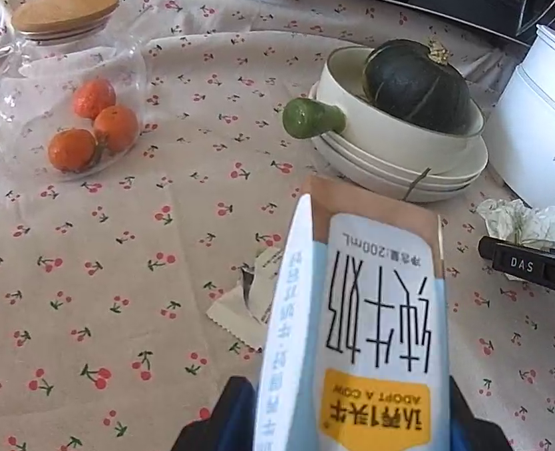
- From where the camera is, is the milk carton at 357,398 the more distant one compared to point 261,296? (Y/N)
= N
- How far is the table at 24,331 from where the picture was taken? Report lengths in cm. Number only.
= 20.6
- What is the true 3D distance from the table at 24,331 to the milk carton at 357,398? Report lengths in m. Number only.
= 0.210
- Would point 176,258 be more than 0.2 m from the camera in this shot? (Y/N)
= Y
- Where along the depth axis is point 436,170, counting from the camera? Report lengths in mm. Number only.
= 306
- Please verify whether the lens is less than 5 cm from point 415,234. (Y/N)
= N
